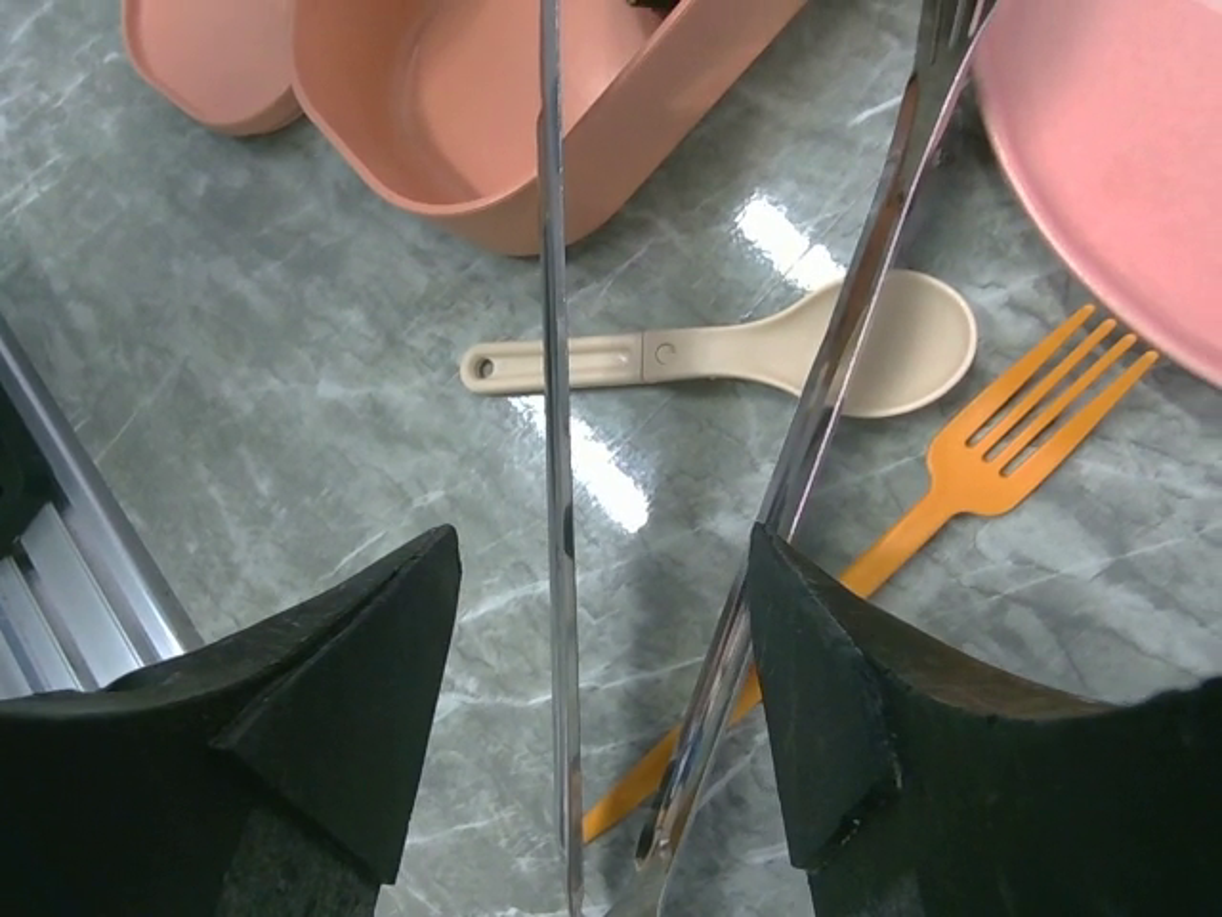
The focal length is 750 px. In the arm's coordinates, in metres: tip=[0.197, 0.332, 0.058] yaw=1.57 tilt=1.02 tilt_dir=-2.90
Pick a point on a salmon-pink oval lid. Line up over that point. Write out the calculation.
Salmon-pink oval lid: at (1100, 90)
Going straight down, the gripper lands at: (676, 542)
Gap right in the picture ≈ 0.099 m
Gap up in the picture ≈ 0.097 m
Picture right, in the arm's axes = (cos(yaw), sin(yaw)) = (cos(1.57), sin(1.57)) = (0.001, 1.000)
Picture up, in the arm's axes = (-sin(yaw), cos(yaw)) = (-1.000, 0.001)
Move = gap right × picture right + gap up × picture up = 0.099 × (0.001, 1.000) + 0.097 × (-1.000, 0.001) = (-0.097, 0.099) m
New position = tip + move = (0.197, 0.332) + (-0.097, 0.099) = (0.100, 0.431) m
Distance to move = √((-0.097)² + 0.099²) = 0.139 m
Lined up before the move (within 0.02 m)? 0.139 ≥ 0.02, so no
